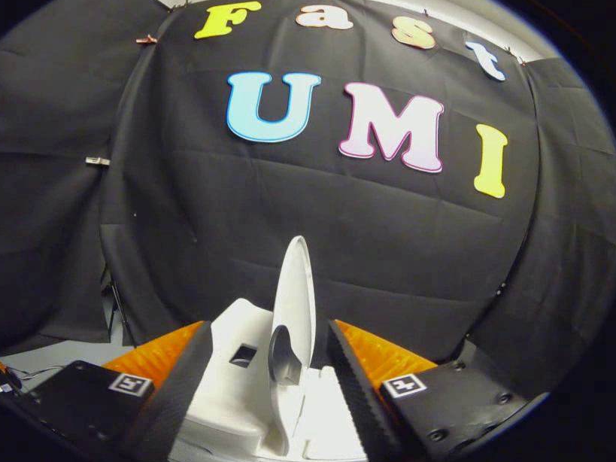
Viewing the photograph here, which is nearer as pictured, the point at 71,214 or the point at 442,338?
the point at 71,214

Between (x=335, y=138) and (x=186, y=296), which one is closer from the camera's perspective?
(x=335, y=138)

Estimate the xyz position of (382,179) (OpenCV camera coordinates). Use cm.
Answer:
(22.4, -17.3, 69.7)

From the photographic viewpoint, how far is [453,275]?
2.388 feet

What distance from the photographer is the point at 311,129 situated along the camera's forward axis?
689 millimetres

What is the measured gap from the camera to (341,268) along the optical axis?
0.738 m

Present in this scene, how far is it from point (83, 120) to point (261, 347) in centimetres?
102.6

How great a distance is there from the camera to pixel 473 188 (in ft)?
2.243

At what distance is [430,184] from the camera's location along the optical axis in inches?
27.17

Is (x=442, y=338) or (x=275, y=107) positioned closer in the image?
(x=275, y=107)

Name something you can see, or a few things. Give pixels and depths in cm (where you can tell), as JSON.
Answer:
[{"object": "seat", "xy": [326, 417]}, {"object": "tank block", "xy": [239, 331], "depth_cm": 37.9}, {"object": "thin stand leg", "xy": [123, 317], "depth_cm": 78.5}, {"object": "white toilet", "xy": [232, 406]}]

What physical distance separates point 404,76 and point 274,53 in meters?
0.469

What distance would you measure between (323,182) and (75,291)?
1101 millimetres

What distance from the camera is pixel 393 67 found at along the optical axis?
64.5 centimetres

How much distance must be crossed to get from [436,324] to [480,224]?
436mm

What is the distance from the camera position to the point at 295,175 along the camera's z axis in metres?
0.708

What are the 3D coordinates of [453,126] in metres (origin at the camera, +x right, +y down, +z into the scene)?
(0.513, -0.400, 0.660)

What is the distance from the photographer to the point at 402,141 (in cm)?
67.9
